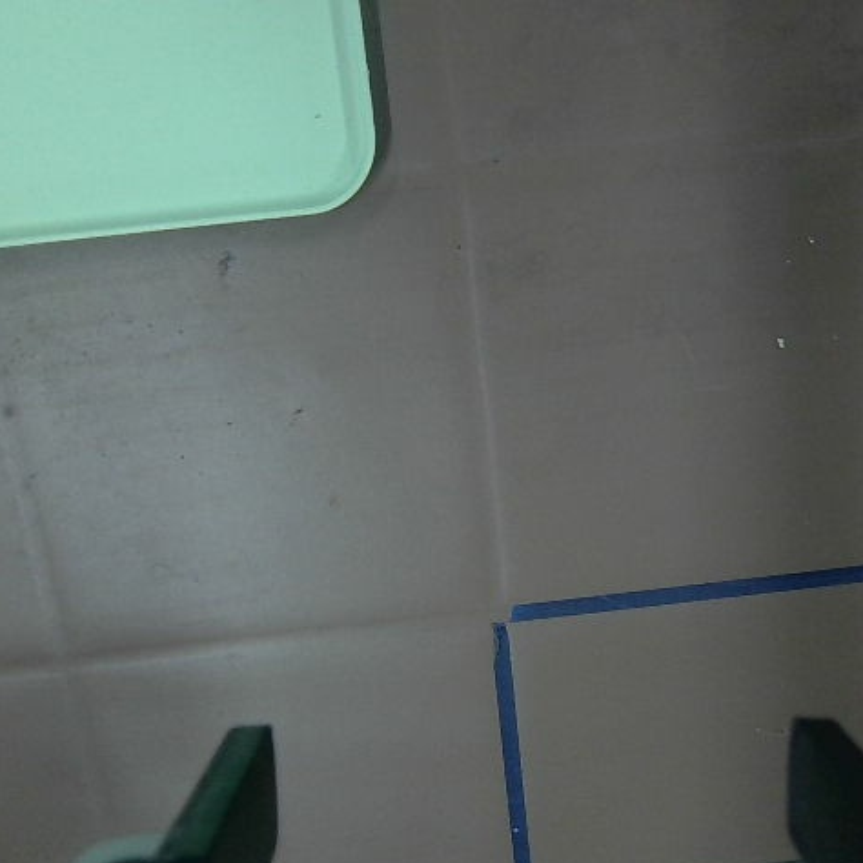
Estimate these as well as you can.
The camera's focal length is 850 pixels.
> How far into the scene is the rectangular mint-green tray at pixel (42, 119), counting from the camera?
393 mm or so.
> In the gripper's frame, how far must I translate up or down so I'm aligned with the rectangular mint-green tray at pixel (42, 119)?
Move the gripper 182 mm up.
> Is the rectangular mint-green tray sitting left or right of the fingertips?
I'm going with left.
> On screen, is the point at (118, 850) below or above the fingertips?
The point at (118, 850) appears below the fingertips in the camera image.
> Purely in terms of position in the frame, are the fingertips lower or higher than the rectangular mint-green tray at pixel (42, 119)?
In the frame, the fingertips appear lower than the rectangular mint-green tray at pixel (42, 119).
